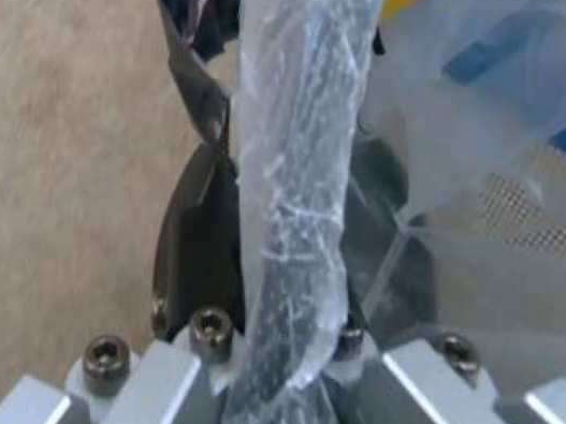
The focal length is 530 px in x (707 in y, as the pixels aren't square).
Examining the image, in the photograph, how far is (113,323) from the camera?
0.364 meters

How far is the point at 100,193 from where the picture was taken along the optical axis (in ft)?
1.267

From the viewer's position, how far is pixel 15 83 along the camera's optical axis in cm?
39.5

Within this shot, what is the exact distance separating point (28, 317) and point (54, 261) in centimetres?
3.5

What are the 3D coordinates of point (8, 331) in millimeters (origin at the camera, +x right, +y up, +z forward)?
(-194, -64, 346)

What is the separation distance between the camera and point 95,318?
362 mm

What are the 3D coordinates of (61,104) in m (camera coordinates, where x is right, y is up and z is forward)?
(-0.177, 0.065, 0.398)

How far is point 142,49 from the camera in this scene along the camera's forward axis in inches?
16.74

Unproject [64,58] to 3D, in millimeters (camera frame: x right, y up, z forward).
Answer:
(-179, 95, 409)

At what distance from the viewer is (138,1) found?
436mm

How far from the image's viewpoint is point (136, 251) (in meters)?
0.381

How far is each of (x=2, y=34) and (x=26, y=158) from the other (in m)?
0.090

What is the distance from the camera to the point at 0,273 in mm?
354

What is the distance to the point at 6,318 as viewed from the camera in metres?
0.348
